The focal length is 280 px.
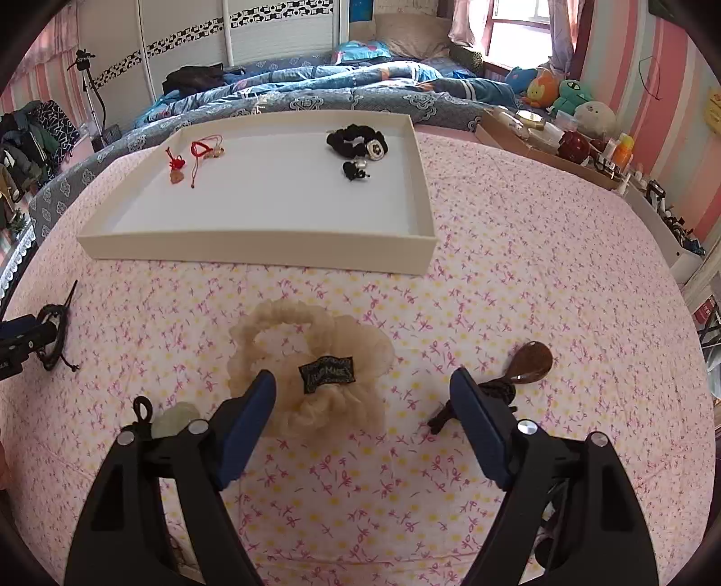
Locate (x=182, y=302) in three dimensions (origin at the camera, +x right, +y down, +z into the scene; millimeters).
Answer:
(-124, 4, 164)

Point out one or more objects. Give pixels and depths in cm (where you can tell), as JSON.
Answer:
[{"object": "white tray", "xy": [253, 255], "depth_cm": 17.5}, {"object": "black scrunchie", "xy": [356, 142], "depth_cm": 28.6}, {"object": "blue quilt", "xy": [319, 80], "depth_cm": 94.9}, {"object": "black cord", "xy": [499, 390]}, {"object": "black knot", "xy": [139, 428], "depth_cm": 10.0}, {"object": "cream scrunchie", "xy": [311, 356], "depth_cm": 13.7}]

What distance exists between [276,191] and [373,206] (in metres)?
0.092

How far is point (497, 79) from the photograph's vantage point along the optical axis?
1138 millimetres

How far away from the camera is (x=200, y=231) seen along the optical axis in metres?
0.156

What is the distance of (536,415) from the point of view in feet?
0.423

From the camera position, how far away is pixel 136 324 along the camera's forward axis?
0.494 ft

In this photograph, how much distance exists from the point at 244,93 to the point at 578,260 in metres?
1.478

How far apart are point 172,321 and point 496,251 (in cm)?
24.6

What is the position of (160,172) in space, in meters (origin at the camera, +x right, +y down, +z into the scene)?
(-0.270, -0.166, 0.273)

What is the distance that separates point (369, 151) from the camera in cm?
26.2

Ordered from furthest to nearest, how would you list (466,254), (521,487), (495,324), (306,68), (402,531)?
(306,68)
(466,254)
(495,324)
(402,531)
(521,487)

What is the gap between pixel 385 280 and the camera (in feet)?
0.594

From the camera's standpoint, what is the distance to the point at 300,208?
0.220 m

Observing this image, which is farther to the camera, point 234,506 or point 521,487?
point 234,506

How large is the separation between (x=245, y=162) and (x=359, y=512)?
332mm

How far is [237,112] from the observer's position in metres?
0.530

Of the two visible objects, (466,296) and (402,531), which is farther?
(466,296)
